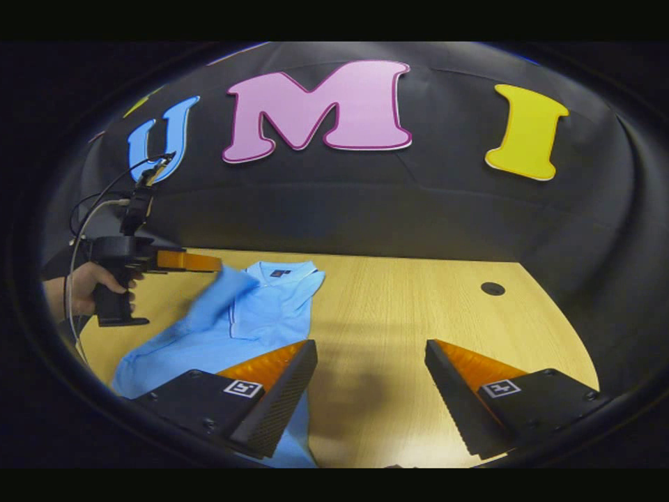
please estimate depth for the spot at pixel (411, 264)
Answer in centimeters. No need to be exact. 51 centimeters from the camera.
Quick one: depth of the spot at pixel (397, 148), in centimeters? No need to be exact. The spot at pixel (397, 148) sits about 34 centimeters away.
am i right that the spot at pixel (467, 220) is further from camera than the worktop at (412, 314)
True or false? True
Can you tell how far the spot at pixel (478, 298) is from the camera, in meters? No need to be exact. 0.34 meters or so.
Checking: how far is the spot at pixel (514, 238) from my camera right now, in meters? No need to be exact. It's 0.39 meters away.
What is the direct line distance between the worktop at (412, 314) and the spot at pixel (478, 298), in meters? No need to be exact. Around 0.16 meters, point to point.
